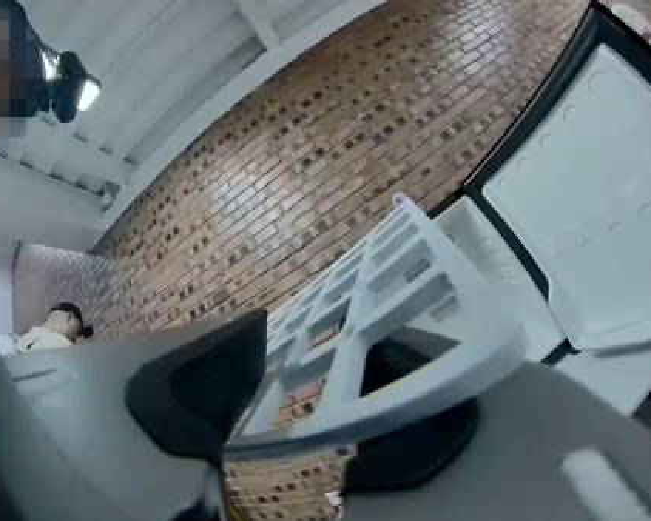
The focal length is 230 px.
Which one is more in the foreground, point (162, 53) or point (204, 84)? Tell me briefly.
The nearer to the camera, of point (162, 53) and point (204, 84), is point (162, 53).
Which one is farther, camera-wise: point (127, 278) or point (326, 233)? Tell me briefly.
Of point (127, 278) and point (326, 233), the more remote from the camera is point (127, 278).
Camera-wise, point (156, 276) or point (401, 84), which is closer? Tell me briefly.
Of point (156, 276) and point (401, 84), nearest the camera position is point (401, 84).
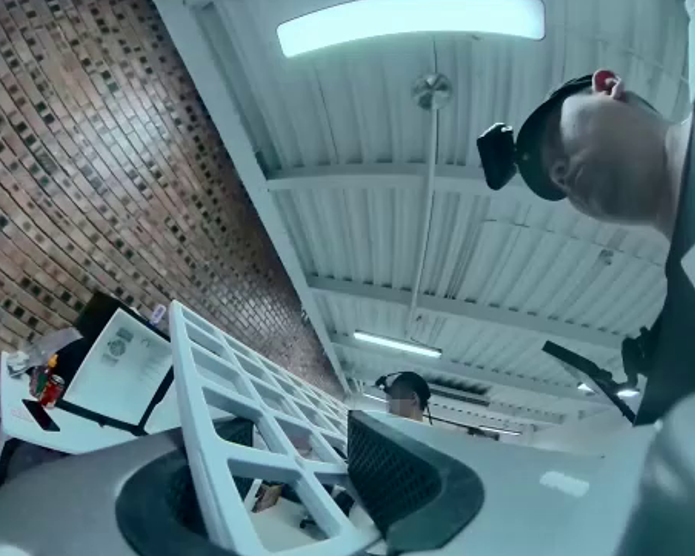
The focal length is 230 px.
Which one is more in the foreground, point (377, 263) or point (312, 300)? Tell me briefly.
The nearer to the camera, of point (377, 263) and point (312, 300), is point (377, 263).
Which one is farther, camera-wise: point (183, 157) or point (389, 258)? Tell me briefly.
Of point (183, 157) and point (389, 258), the more remote from the camera is point (389, 258).
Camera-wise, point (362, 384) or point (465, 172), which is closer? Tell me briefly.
Of point (362, 384) and point (465, 172), nearest the camera position is point (465, 172).
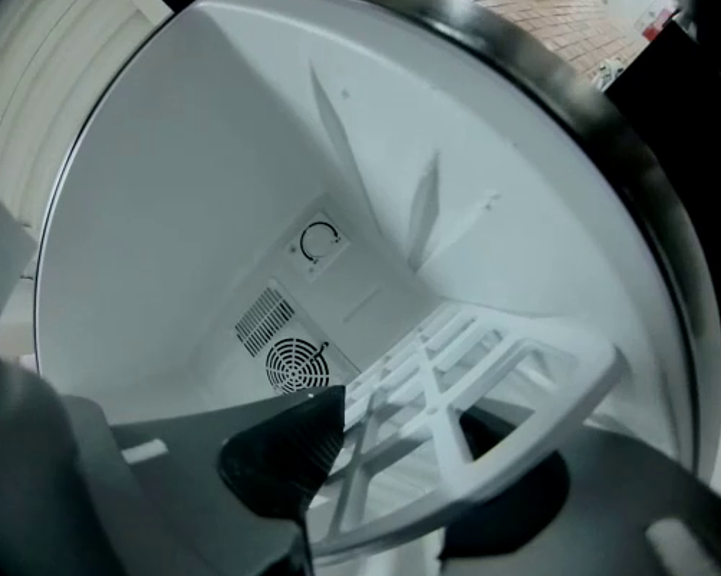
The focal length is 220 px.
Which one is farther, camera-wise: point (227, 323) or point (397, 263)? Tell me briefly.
Of point (227, 323) and point (397, 263), the more remote from the camera is point (227, 323).
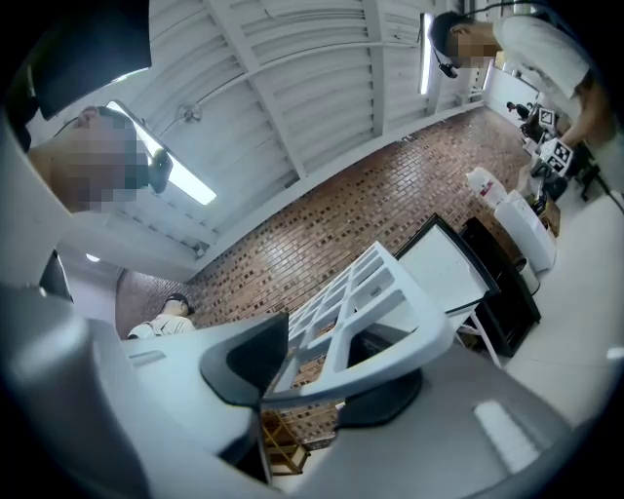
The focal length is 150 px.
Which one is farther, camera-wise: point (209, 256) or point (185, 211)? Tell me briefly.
Of point (209, 256) and point (185, 211), the more remote from the camera is point (209, 256).
